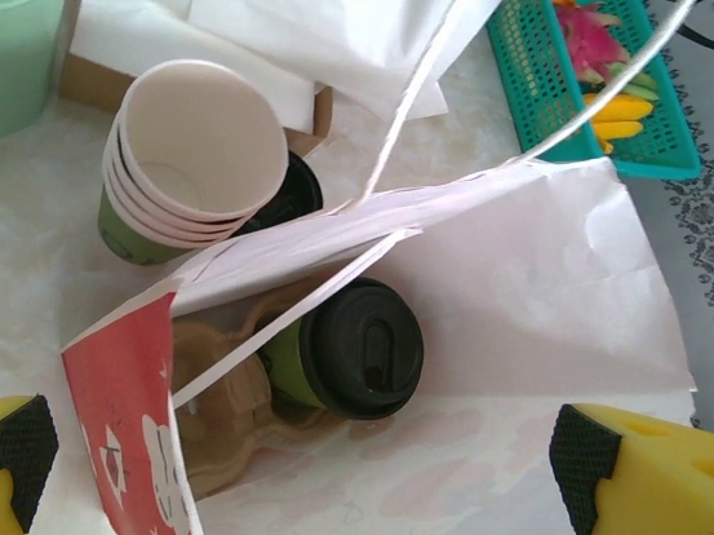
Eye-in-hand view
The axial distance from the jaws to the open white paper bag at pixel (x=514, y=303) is 16.9 cm.
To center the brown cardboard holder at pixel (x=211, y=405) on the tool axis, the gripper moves 6.2 cm to the left and 18.0 cm down.
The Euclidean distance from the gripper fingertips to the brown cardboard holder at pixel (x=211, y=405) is 26.9 cm.
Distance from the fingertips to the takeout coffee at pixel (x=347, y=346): 20.9 cm.
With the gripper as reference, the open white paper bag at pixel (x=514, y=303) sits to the right.
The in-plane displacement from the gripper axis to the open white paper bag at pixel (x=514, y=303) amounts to 11.7 cm to the right and 8.2 cm down.
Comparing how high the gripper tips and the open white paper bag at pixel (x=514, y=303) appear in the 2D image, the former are lower.
